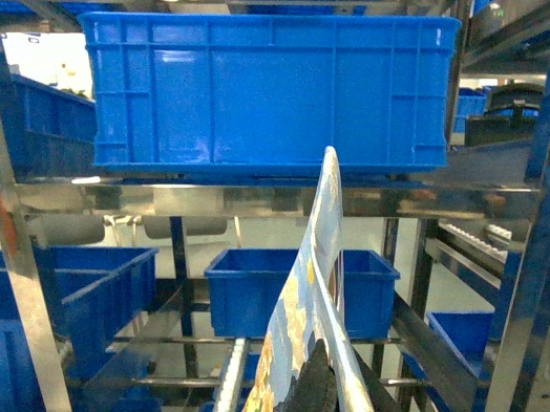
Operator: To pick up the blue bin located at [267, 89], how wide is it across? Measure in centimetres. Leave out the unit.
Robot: 17.0
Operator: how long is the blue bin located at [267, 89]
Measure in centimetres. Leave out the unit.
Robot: 38.7
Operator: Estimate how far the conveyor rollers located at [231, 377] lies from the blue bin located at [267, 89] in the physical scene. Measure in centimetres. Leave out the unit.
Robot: 58.4
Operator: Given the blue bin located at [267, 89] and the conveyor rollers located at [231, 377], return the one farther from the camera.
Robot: conveyor rollers
